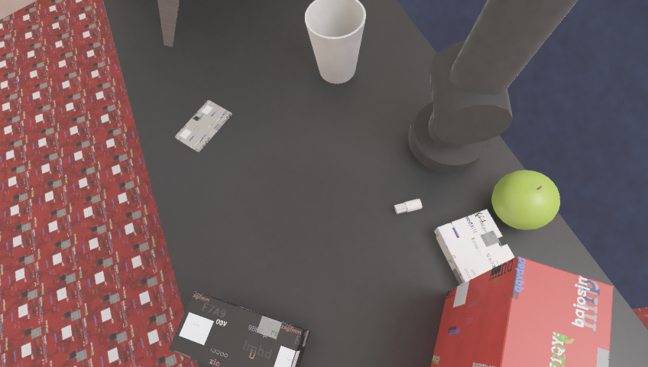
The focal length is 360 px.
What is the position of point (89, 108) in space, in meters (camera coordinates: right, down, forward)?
(-1.141, -0.363, 1.763)

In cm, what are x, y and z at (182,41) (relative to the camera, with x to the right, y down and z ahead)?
(-26.4, -26.4, 67.5)

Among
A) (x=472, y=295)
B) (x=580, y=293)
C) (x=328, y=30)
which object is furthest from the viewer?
(x=328, y=30)

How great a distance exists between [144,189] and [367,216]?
1.34 metres

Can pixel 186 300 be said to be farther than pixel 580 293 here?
Yes

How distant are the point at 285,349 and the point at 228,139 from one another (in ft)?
1.11

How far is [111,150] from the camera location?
5.445ft

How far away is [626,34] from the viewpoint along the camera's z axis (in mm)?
632

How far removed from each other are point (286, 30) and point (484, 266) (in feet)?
1.70

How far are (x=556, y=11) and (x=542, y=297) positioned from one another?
9.02 inches

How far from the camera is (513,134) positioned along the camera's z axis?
102.2cm

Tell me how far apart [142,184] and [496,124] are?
152.4 centimetres

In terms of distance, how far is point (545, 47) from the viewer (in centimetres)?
80.0

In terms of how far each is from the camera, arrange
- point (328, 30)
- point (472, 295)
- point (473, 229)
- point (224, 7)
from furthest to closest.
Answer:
1. point (224, 7)
2. point (328, 30)
3. point (473, 229)
4. point (472, 295)

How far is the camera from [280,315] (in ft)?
1.54

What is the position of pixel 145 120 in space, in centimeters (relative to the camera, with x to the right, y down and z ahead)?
(-30.0, -10.6, 60.8)

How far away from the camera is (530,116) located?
930mm

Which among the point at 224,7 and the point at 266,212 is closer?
the point at 266,212

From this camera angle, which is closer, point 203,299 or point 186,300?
point 203,299

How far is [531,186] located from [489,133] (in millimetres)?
83

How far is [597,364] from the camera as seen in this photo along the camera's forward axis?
9.52 inches

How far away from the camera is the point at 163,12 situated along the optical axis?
0.34 m

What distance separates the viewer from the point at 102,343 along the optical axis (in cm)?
132.7
